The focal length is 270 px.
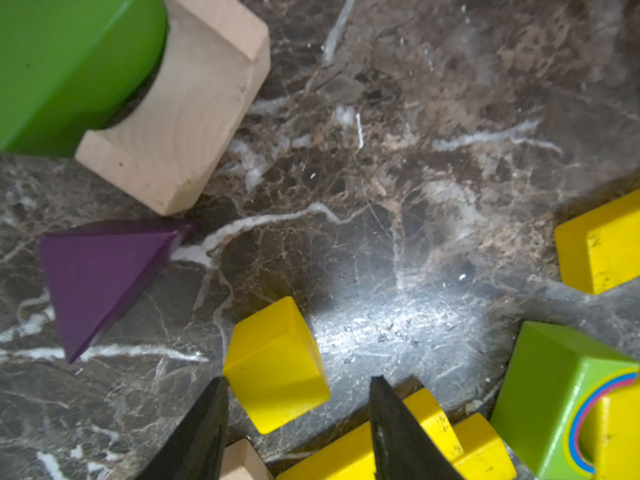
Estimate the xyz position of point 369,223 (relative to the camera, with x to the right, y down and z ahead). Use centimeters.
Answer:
(2.1, -0.7, 12.1)

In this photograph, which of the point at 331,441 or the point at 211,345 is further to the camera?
the point at 331,441

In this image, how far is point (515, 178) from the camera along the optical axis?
0.419 ft

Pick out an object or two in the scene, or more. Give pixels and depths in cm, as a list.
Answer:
- cube [276,365]: 9.4 cm
- purple wedge [100,278]: 7.8 cm
- desk [395,208]: 12.1 cm

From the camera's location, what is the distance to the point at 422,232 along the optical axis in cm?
12.6

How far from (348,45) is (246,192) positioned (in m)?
0.07

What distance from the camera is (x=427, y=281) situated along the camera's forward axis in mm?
131

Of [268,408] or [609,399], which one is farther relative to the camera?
[609,399]

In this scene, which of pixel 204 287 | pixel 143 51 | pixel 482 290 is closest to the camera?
pixel 143 51

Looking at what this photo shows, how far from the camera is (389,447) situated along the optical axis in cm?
8.0

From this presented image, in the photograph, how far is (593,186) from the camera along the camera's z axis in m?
0.14

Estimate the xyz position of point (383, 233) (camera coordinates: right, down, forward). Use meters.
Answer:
(0.027, -0.003, 0.123)

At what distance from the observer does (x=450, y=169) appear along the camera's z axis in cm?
12.2

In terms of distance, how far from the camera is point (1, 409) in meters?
0.11

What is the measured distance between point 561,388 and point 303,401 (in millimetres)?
111

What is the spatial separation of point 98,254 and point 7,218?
0.196 ft

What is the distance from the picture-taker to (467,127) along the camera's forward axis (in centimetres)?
11.9
